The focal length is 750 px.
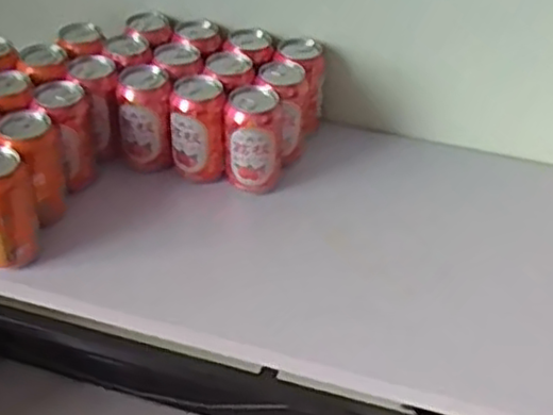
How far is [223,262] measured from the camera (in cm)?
84.7

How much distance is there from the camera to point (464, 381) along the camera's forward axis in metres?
0.847

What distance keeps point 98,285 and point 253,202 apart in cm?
19.5

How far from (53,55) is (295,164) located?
0.307 metres

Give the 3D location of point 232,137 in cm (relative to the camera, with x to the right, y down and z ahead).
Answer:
(-4.8, -7.6, 82.1)

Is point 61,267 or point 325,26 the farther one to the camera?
point 325,26

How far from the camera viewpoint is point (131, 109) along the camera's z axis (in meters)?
0.816

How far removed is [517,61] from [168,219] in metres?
0.504

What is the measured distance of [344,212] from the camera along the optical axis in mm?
879

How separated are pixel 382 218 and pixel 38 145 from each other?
0.394 meters

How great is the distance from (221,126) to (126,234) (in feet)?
0.520

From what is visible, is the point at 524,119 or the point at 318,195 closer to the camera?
the point at 318,195

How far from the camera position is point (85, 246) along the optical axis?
0.794m

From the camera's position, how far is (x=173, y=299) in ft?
2.776

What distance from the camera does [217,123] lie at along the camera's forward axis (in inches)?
32.70

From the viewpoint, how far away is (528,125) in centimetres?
102.2

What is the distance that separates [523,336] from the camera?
0.839 m

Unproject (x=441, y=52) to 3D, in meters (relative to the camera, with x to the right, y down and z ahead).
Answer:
(0.213, -0.199, 0.967)

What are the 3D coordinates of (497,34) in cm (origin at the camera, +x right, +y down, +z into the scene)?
(28.5, -22.3, 97.0)

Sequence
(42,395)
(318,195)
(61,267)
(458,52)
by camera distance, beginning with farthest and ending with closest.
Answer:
(42,395)
(458,52)
(318,195)
(61,267)

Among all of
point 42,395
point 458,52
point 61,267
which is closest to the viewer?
point 61,267

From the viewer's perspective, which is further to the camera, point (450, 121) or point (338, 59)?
point (450, 121)
